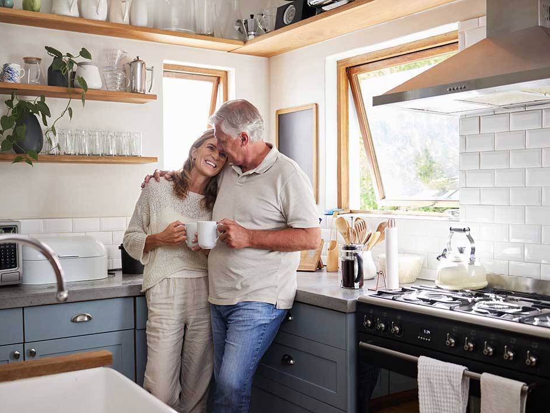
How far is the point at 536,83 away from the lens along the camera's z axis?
2.06 m

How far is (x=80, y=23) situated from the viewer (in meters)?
3.40

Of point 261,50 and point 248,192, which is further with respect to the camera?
point 261,50

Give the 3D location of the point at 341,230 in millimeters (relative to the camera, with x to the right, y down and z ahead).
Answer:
(351, 127, 3272)

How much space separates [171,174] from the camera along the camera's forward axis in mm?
2909

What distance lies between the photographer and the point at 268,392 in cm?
303

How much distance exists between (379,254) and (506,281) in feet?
2.47

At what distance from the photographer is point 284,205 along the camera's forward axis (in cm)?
268

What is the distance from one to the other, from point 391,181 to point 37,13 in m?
2.16

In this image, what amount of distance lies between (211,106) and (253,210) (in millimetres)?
1700

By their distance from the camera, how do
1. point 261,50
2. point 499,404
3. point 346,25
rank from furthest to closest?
point 261,50 → point 346,25 → point 499,404

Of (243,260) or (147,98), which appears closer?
(243,260)

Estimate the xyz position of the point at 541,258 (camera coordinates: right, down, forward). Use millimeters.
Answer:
(1146, 223, 2671)

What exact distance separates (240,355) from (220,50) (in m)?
2.17

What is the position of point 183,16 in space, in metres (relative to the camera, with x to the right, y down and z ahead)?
(-0.58, -1.20, 3.91)

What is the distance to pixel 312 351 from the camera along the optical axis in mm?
2752

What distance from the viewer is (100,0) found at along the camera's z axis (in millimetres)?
3500

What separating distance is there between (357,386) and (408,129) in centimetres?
155

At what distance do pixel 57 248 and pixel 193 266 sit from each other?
2.48 ft

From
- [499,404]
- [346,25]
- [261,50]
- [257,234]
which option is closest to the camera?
[499,404]

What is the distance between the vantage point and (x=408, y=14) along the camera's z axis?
318 centimetres

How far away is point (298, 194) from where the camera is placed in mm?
2653
